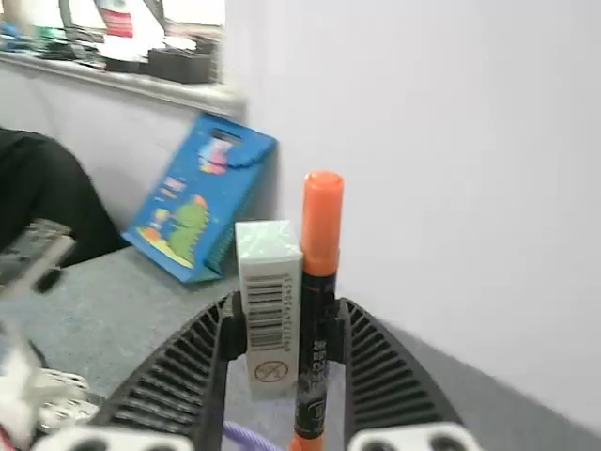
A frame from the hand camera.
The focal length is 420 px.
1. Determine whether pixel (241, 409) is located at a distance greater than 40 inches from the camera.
No
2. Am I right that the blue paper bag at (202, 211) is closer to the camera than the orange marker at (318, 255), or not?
No
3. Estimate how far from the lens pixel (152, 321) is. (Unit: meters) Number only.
0.582
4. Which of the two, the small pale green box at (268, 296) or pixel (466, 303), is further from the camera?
pixel (466, 303)
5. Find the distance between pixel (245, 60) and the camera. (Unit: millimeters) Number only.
682
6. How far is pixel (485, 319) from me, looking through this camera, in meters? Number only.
0.542
